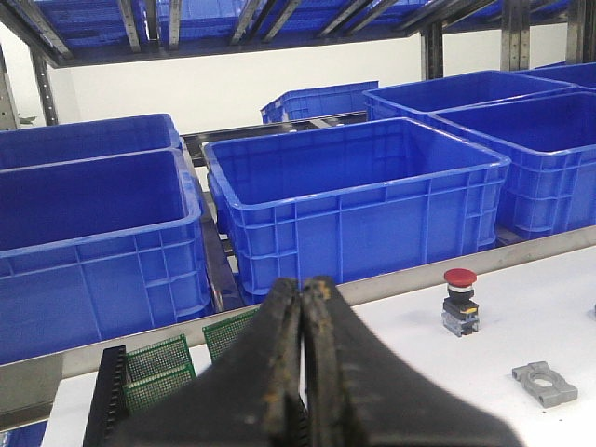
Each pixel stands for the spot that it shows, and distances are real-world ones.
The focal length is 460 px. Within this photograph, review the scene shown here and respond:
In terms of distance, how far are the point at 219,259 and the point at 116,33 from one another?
1.135m

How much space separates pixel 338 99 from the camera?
77.91 inches

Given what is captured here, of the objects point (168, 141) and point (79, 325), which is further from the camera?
point (168, 141)

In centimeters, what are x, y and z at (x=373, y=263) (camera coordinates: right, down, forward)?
(11.2, 9.0, 68.1)

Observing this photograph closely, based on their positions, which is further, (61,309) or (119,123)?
(119,123)

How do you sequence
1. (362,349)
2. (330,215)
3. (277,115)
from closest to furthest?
1. (362,349)
2. (330,215)
3. (277,115)

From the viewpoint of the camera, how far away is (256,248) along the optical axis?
0.605m

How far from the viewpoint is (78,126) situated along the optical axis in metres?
1.023

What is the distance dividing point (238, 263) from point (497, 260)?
413mm

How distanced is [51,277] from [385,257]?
440 mm

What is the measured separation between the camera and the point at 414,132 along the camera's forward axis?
3.011 feet

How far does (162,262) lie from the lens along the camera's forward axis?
1.856 feet

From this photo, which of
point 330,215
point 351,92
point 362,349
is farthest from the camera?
point 351,92

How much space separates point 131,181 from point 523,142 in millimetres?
863

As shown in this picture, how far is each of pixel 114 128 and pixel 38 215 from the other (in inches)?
12.70

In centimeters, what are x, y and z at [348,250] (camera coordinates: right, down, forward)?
(7.2, 6.8, 65.5)

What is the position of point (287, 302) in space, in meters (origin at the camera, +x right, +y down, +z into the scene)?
(-0.003, 0.023, 0.104)

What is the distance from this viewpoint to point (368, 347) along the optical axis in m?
0.080

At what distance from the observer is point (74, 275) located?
0.537m

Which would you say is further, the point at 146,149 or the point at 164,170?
the point at 146,149

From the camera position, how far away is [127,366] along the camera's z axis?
0.445 metres

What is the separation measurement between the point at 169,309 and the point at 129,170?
12.46 inches

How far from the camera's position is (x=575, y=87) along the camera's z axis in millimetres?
1072
